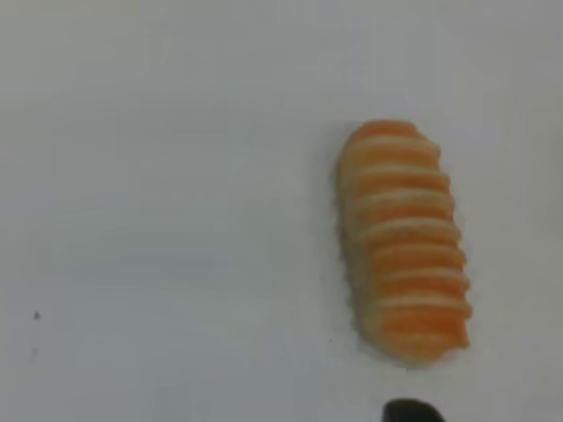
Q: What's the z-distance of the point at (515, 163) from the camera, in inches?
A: 21.8 inches
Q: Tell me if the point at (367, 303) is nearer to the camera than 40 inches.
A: yes
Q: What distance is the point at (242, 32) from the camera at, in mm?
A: 579 millimetres
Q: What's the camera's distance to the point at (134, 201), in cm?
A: 51.1 centimetres
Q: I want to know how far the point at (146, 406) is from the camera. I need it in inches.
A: 17.9 inches
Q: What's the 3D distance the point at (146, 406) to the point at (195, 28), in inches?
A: 10.2 inches
